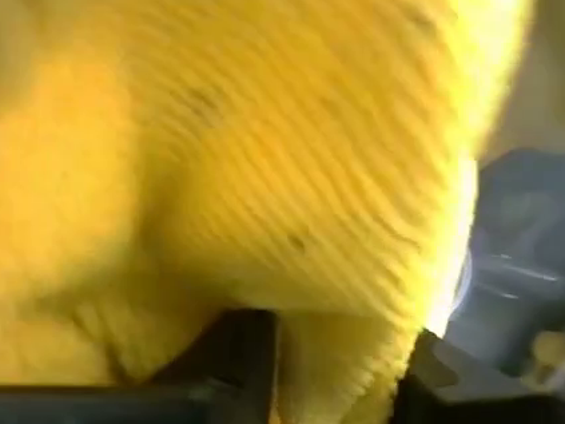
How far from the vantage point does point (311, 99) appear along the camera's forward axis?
0.244ft

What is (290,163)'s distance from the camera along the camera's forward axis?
75mm

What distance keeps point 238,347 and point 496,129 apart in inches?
6.17

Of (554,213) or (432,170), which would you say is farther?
(554,213)

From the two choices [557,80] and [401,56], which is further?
[557,80]

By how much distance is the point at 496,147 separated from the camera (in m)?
0.181

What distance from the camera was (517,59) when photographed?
0.179m

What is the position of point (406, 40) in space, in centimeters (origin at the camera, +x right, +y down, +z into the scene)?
(1.9, -2.7, 6.9)

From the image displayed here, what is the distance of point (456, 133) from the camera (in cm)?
7.0

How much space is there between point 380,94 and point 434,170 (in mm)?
15

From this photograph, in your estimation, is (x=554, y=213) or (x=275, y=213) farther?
(x=554, y=213)

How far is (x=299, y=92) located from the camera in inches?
2.95

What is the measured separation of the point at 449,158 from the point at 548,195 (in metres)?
0.150

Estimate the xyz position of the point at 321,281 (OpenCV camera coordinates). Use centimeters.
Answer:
(0.7, 1.2, 7.5)

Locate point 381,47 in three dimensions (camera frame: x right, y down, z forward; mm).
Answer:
(16, -26, 70)

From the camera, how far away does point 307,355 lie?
78mm

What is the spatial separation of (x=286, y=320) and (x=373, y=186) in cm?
3.0

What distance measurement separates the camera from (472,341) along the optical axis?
186 millimetres

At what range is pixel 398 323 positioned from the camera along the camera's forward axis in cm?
7.7

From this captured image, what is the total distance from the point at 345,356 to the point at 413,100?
1.74 inches
